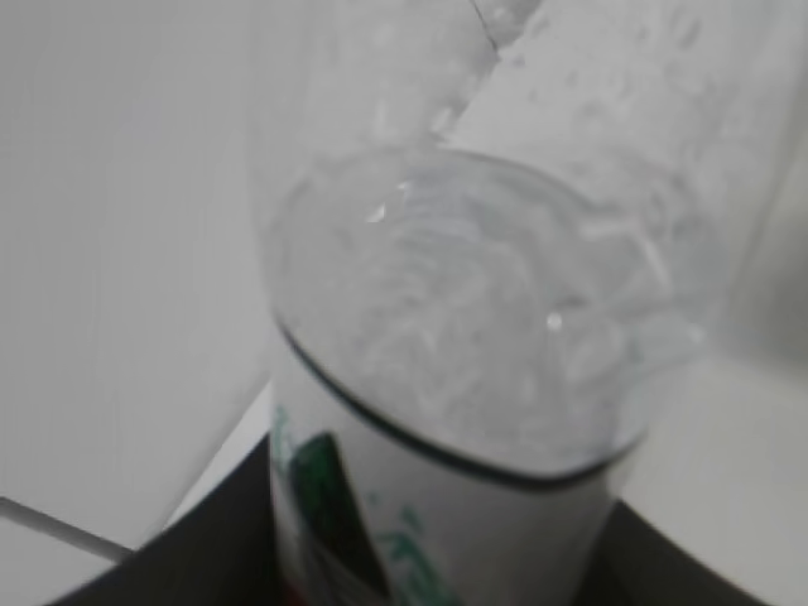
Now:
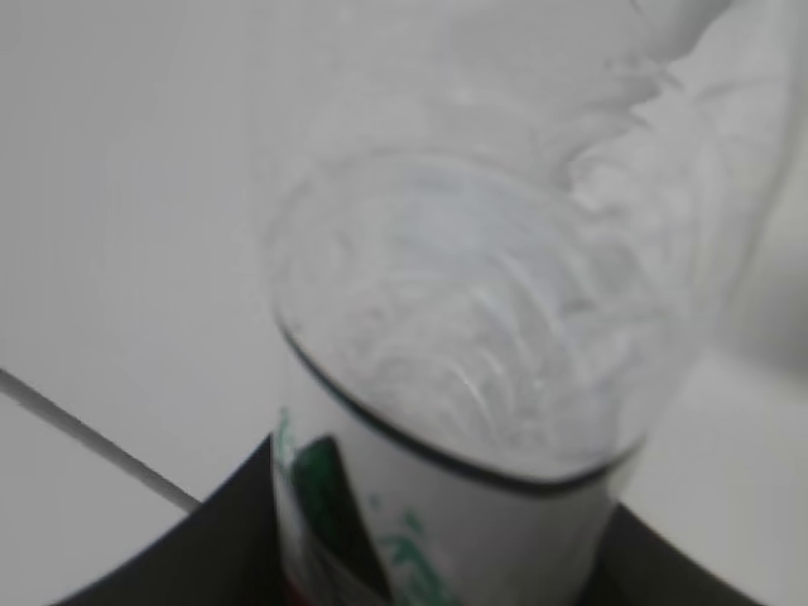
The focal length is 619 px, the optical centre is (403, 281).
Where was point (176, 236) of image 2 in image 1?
[16, 250]
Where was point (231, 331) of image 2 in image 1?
[99, 343]
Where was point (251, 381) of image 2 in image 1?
[132, 394]
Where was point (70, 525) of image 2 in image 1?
out of view
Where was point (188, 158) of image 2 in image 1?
[17, 165]
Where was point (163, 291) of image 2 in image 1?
[12, 309]
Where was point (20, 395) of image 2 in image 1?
out of view
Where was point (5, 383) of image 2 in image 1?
out of view
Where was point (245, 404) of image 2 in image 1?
[129, 419]
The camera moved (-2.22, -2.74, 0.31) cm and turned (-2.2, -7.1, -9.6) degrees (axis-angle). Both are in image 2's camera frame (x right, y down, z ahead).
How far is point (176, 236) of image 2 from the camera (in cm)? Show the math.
In image 1: (16, 250)
Lens distortion: small
Corrected for the turn = (16, 250) rotated by (2.2, 7.1, 9.6) degrees = (125, 175)
Parallax in y = 175 - 236 = -61 px
Pixels from centre = 175 - 281 = -106 px
Depth = (focal length · move down - pixels from centre · move ahead) / parallax = (619 · (-2.74) - (-106) · 0.31) / (-61) = (-1696.06 - (-32.86)) / (-61) = -1663.2 / (-61) = 27.3 cm
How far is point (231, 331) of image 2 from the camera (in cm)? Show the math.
In image 1: (99, 343)
Lens distortion: small
Corrected for the turn = (99, 343) rotated by (2.2, 7.1, 9.6) degrees = (186, 274)
Parallax in y = 274 - 331 = -57 px
Pixels from centre = 274 - 281 = -7 px
Depth = (focal length · move down - pixels from centre · move ahead) / parallax = (619 · (-2.74) - (-7) · 0.31) / (-57) = (-1696.06 - (-2.17)) / (-57) = -1693.89 / (-57) = 29.7 cm
